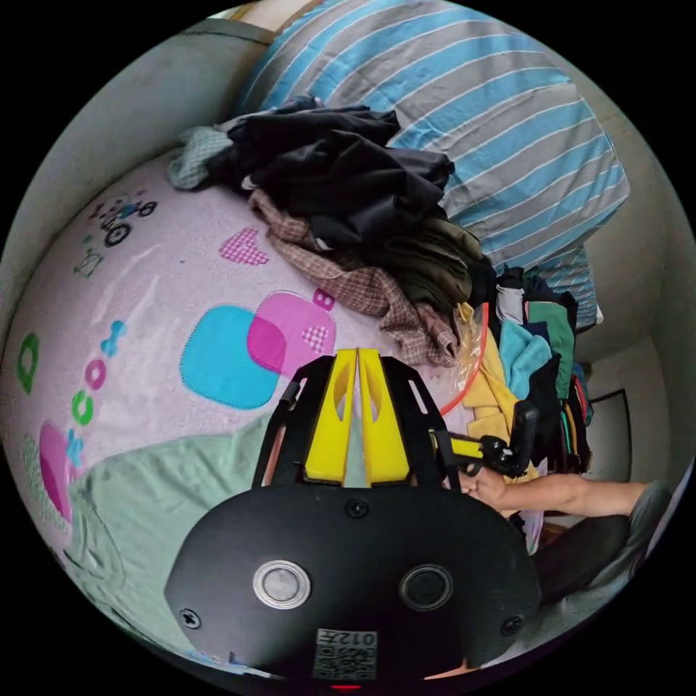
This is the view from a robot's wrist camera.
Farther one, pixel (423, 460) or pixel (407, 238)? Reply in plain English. Pixel (407, 238) is further away.
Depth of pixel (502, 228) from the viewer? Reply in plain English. Estimated at 49.1 cm.
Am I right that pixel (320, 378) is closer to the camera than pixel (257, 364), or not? Yes
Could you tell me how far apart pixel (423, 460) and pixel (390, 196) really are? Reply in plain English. About 23.7 cm.
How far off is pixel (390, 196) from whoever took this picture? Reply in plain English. Pixel (390, 196) sits about 17.8 cm away.
